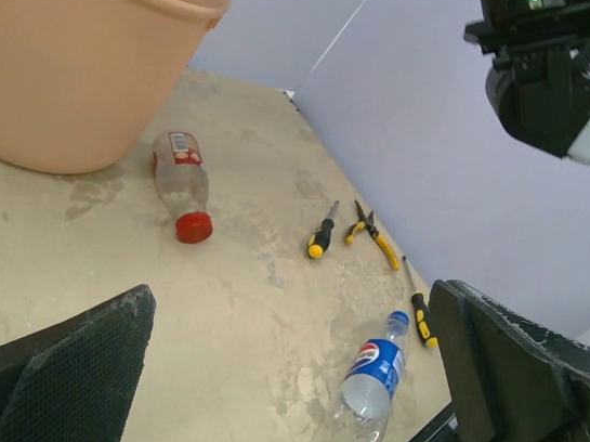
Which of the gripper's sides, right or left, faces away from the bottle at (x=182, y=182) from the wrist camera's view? right
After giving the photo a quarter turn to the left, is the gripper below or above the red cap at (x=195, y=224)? above
